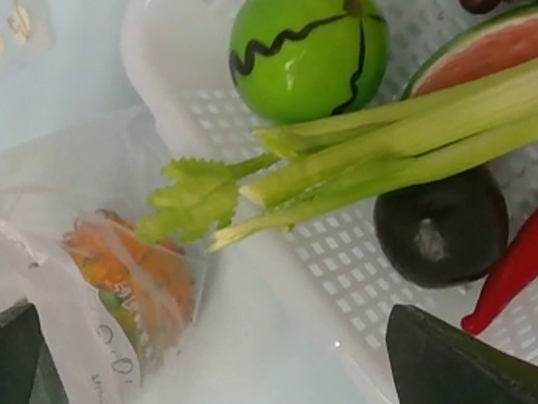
[request] Ranked by vertical place in the image, with rank 1 nearest the top edge, which of the round green fruit @ (308, 42) or the dark round fruit @ (440, 226) has the higher-numbered rank?
[reply] the dark round fruit
[request] If I tell you to grab whichever is farther left in the image, which do you take, the round green fruit @ (308, 42) or the dark round fruit @ (440, 226)?
[reply] the round green fruit
[request] Suppose the dark round fruit @ (440, 226) got nudged directly away from the round green fruit @ (308, 42). Would it move to the right or left in the image?
[reply] right
